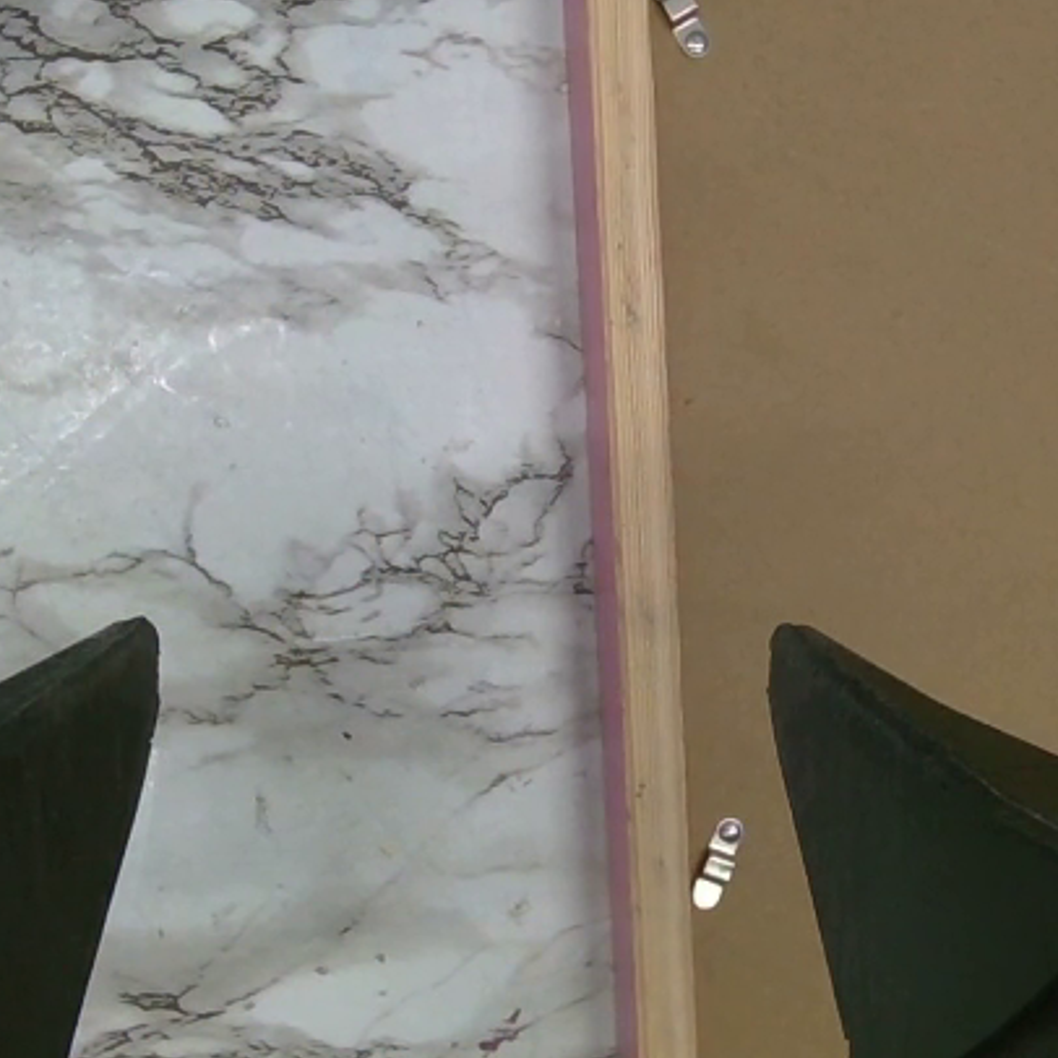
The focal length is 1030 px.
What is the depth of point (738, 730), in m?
0.27
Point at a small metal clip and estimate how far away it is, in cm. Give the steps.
Position in the image: (717, 869)
Edges: (701, 909), (735, 818)
Size in the image = √((735 − 701)² + (909 − 818)²) = 97 px
Physical size ≈ 2.5 cm
Depth = focal length × physical size ÷ size in the image = 1030 × 2.5 ÷ 97 = 26.5 cm
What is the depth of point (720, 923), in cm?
27.0
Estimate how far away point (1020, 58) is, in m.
0.27
